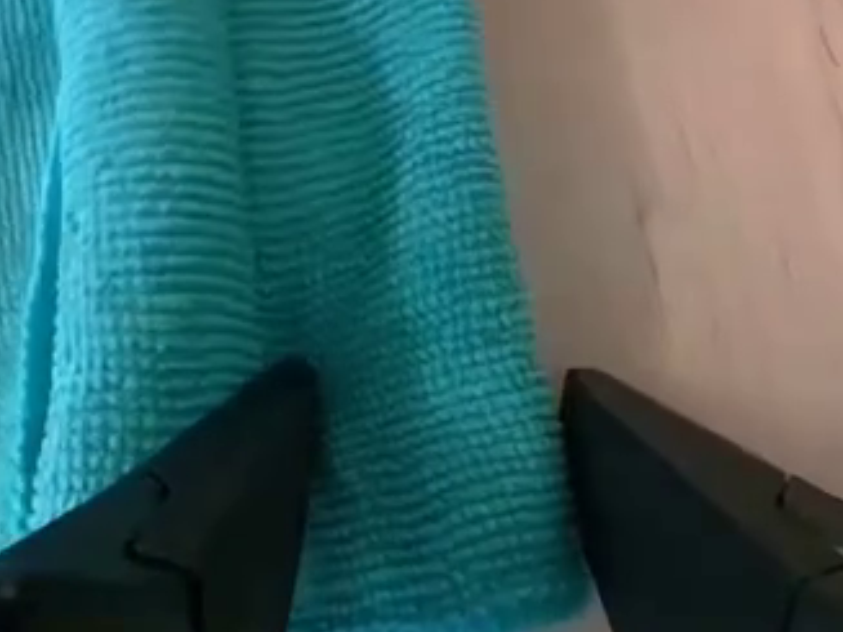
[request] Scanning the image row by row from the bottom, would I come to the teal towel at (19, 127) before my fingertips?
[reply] no
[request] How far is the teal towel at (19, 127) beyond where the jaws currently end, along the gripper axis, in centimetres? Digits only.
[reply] 2.4
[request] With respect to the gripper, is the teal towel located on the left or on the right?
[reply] left
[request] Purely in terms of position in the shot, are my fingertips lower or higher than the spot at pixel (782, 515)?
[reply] higher
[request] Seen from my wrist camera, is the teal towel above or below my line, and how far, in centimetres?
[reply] up 3.3
